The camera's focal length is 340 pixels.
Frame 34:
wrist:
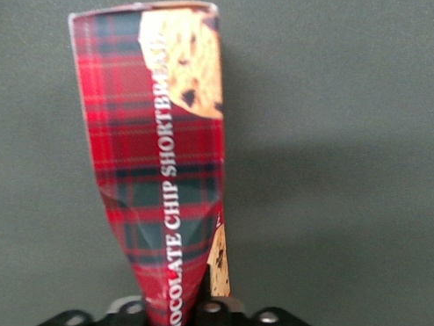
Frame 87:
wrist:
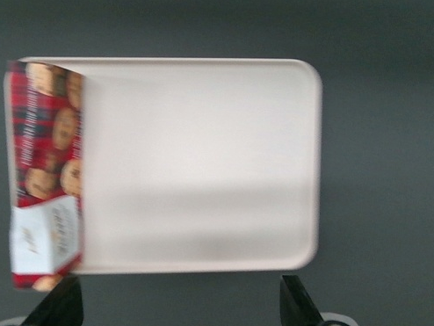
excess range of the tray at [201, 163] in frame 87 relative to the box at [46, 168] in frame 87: 65 millimeters
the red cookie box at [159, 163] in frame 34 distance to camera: 95 millimeters
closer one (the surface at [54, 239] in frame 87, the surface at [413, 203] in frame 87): the surface at [54, 239] in frame 87
